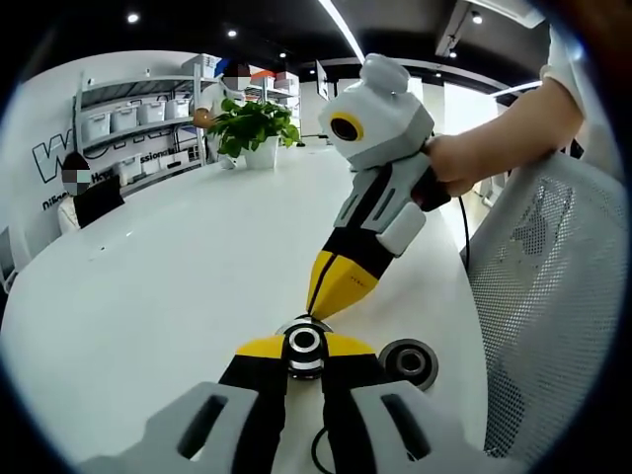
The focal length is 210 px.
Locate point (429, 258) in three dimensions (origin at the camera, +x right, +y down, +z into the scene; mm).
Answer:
(142, 22, 225)

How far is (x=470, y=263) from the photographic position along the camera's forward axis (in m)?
0.205

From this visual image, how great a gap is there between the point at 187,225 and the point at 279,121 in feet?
1.777

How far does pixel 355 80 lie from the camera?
4.402 meters

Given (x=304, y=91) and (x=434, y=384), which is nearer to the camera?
(x=434, y=384)

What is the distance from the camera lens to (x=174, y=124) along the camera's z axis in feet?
5.652

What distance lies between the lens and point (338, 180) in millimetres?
554

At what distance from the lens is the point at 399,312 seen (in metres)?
0.160

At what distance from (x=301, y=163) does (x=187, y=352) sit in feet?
2.698

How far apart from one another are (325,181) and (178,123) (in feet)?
7.595

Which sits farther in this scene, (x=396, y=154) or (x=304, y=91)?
(x=304, y=91)

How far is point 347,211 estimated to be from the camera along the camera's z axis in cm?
16.3

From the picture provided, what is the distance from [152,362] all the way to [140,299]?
93 millimetres

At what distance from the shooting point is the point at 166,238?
291 mm

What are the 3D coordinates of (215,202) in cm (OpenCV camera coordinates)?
(-21.7, -8.4, 43.3)

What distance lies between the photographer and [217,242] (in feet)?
0.898

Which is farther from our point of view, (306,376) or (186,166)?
(186,166)

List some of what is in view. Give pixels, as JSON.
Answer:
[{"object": "white wall", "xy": [44, 114]}]
